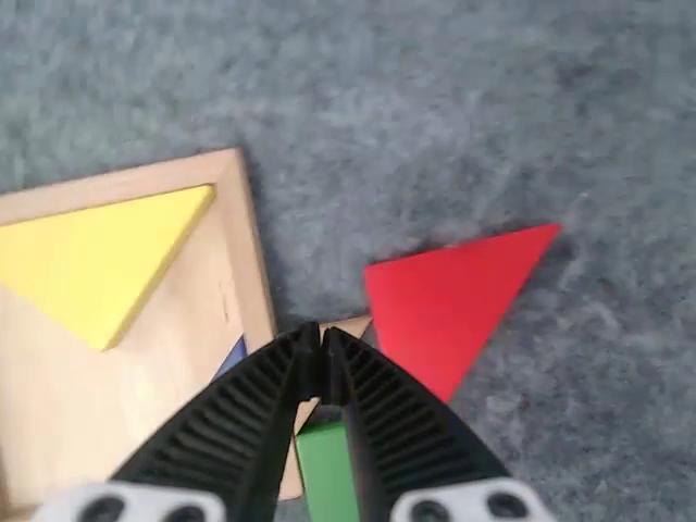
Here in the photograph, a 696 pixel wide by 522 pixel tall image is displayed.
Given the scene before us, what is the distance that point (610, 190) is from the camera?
17.7 centimetres

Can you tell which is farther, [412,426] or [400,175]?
[400,175]

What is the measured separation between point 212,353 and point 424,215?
0.093m

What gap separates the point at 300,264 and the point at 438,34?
0.097 metres

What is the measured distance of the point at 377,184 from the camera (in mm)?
179

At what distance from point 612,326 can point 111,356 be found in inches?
7.17

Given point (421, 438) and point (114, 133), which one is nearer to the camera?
point (421, 438)

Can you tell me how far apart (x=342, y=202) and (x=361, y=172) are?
0.52 inches

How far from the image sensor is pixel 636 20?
6.91 inches

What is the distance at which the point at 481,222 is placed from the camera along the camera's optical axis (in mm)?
178

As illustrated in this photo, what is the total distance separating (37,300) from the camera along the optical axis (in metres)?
0.175

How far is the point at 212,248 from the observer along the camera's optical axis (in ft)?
0.591

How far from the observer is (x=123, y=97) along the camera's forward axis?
0.595 feet

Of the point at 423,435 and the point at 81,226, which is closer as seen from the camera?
the point at 423,435

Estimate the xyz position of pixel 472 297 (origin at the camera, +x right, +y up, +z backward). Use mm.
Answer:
(40, -12, -170)

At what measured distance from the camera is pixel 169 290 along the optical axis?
0.596ft

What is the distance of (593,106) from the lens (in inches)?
6.95

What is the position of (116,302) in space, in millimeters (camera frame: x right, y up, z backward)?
(-85, -15, -174)

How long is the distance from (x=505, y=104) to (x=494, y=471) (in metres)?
0.135

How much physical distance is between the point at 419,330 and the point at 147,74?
13.6 cm

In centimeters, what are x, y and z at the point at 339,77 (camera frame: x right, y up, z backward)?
(-0.7, 6.7, -17.9)
